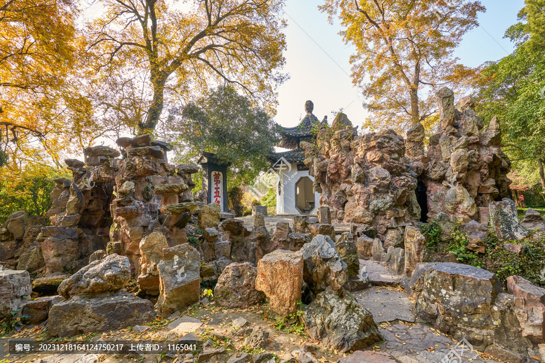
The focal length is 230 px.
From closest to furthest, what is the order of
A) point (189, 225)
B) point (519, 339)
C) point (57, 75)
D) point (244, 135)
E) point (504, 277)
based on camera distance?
point (519, 339) → point (504, 277) → point (189, 225) → point (57, 75) → point (244, 135)

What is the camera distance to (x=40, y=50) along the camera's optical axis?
8.23 m

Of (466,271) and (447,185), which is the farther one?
(447,185)

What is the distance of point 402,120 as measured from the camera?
15.8 metres

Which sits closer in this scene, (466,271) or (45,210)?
(466,271)

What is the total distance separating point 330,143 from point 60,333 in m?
10.5

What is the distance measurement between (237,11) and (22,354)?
14.3 meters

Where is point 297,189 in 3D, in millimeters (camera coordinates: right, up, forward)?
(2087, -679, 19188)

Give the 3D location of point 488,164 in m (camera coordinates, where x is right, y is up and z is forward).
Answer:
(8.52, 0.68, 9.12)

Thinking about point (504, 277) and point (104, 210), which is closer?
point (504, 277)

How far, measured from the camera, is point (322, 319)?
3.16m

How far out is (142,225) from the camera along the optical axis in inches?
210

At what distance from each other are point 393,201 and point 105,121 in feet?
40.3

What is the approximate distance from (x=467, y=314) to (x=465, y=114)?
9773 millimetres

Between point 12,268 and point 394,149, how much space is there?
41.5 ft

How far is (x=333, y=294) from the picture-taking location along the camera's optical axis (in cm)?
340

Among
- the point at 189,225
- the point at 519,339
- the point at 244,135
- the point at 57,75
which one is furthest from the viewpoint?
the point at 244,135

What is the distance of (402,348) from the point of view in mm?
2982

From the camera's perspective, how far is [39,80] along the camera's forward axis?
823 centimetres

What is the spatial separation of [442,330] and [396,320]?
586 mm

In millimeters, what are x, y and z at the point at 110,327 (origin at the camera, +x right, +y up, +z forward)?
(-2492, -2249, 3555)

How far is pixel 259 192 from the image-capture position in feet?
91.5

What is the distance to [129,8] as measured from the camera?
10.9 meters
